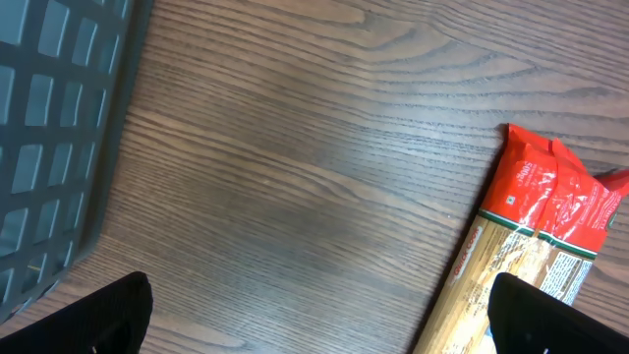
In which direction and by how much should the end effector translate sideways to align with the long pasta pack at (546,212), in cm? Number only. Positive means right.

15.9

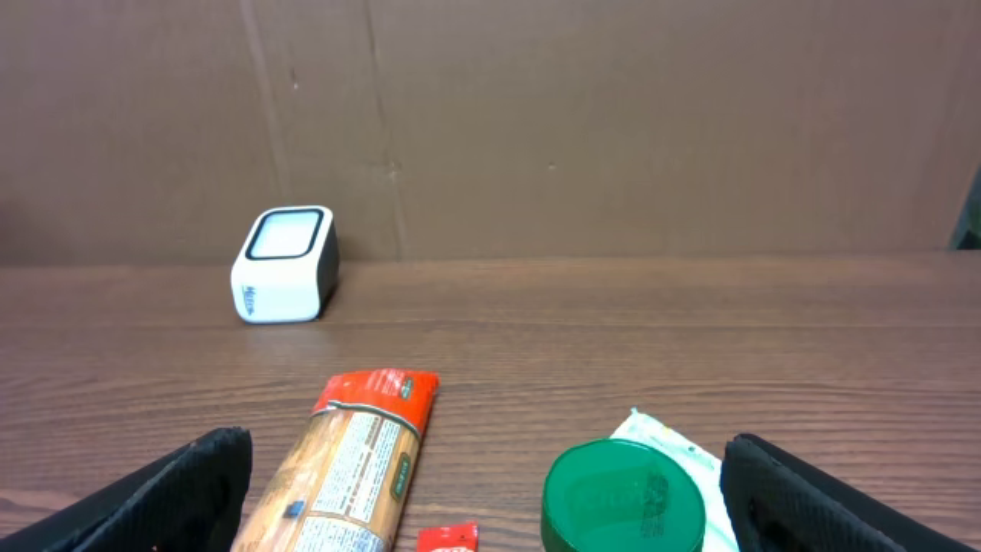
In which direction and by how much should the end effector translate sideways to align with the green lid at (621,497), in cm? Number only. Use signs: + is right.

5.4

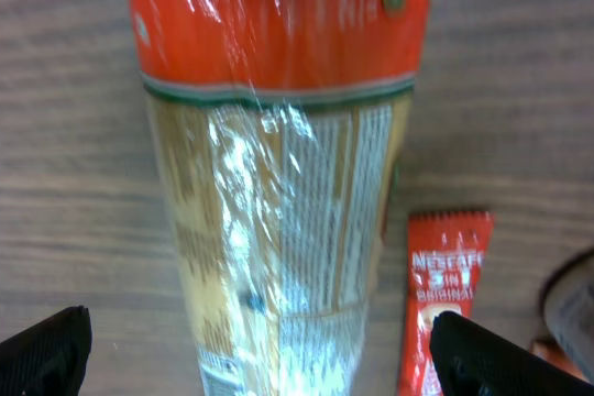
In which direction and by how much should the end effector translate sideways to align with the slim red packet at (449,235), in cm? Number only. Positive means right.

7.8

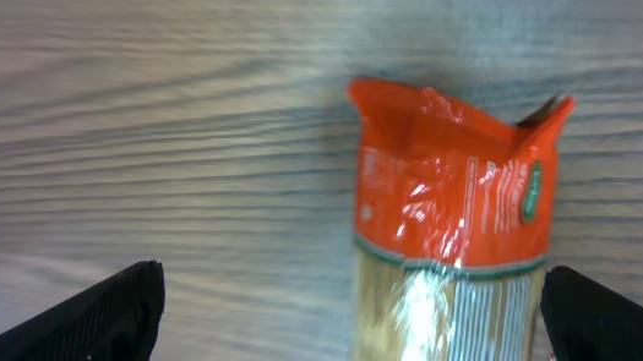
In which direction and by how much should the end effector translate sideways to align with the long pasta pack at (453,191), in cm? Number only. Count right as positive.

3.6

